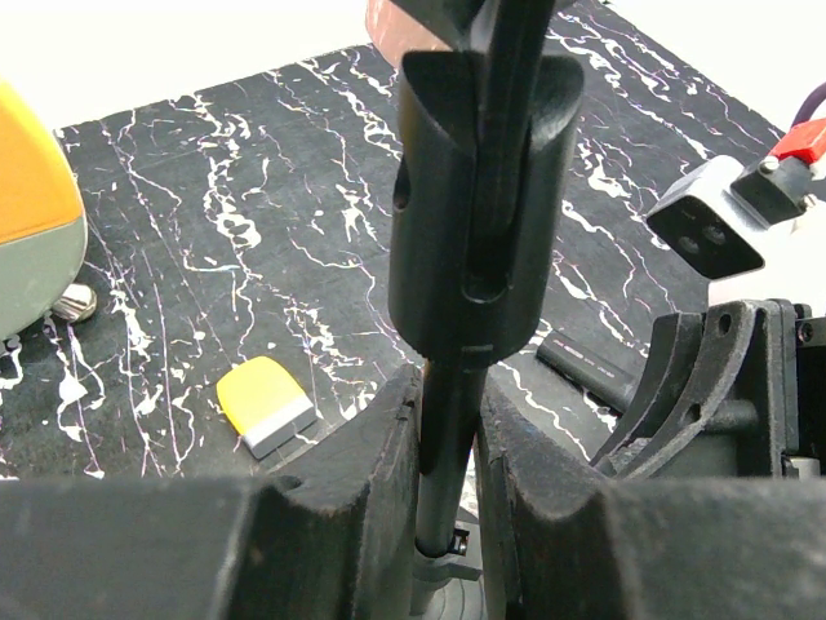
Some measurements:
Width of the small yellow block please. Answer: 0.043 m
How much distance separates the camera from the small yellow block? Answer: 0.328 m
